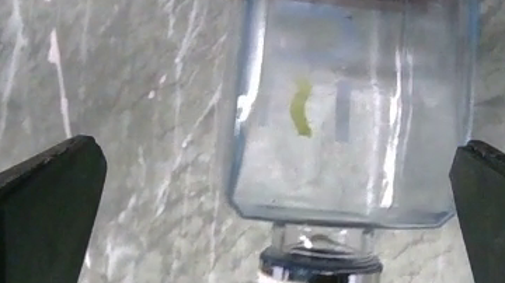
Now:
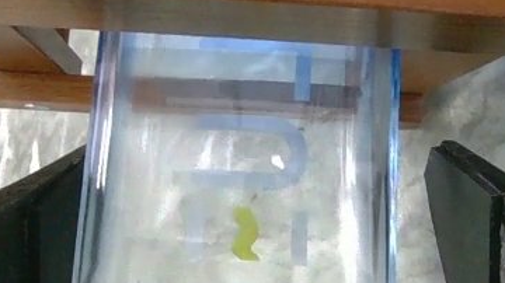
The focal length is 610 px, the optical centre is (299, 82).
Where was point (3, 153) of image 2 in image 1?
[17, 41]
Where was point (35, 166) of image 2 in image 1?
[55, 54]
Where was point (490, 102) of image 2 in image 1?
out of view
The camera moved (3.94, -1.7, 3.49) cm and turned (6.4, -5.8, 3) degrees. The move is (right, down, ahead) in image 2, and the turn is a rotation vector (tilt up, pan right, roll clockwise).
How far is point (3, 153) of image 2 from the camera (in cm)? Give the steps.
Same point in image 1: (17, 41)
Lens distortion: small
Corrected for the turn = (17, 41) rotated by (-6.4, 5.8, -3) degrees = (89, 122)
Parallax in x = 89 - 3 = 86 px
Pixels from centre = 89 - 299 = -210 px
Depth = (focal length * move right - pixels from centre * move ahead) / parallax = (610 * 3.94 - (-210) * 3.49) / 86 = (2403.4 - (-732.9)) / 86 = 3136.3 / 86 = 36.5 cm
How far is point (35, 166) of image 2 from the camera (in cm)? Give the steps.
Same point in image 1: (55, 54)
Lens distortion: small
Corrected for the turn = (55, 54) rotated by (-6.4, 5.8, -3) degrees = (124, 133)
Parallax in x = 124 - 35 = 89 px
Pixels from centre = 124 - 299 = -175 px
Depth = (focal length * move right - pixels from centre * move ahead) / parallax = (610 * 3.94 - (-175) * 3.49) / 89 = (2403.4 - (-610.75)) / 89 = 3014.15 / 89 = 33.9 cm
